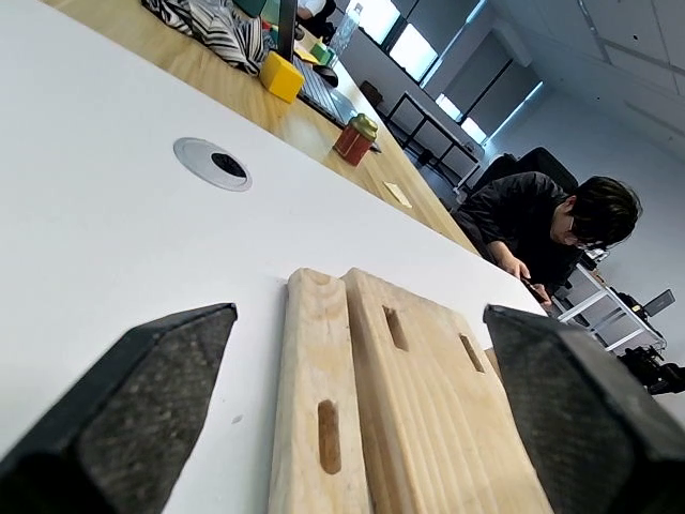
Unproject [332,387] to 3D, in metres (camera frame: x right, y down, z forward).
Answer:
(-0.009, 0.048, 0.149)

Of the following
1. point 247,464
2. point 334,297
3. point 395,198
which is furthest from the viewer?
point 395,198

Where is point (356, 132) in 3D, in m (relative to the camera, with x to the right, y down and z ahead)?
(0.006, -0.239, 0.516)

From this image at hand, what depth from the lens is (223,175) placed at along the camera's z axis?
0.789 ft

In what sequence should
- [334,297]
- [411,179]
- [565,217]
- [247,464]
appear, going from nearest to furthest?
[247,464] → [334,297] → [411,179] → [565,217]

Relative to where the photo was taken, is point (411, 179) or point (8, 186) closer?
point (8, 186)

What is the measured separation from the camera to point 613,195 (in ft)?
3.07

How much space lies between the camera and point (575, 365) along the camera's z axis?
60mm

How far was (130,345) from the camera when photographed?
0.06 metres

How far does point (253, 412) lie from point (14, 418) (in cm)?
7.5

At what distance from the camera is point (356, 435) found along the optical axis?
14.0 cm

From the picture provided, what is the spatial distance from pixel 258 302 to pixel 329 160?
1.143ft

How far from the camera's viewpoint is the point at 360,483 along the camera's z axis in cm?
12.6

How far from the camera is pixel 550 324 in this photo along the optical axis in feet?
0.24

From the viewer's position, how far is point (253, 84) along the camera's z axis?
0.48 meters

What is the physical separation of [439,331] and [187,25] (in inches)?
20.80

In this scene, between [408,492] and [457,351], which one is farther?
[457,351]

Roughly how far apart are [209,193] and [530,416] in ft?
0.71

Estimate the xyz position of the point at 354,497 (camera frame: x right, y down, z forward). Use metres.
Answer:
(0.001, 0.080, 0.121)

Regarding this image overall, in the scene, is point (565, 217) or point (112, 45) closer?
point (112, 45)

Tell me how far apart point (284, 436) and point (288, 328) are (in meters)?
0.06

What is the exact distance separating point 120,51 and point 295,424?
0.32 m

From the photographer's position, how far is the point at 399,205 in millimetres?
554
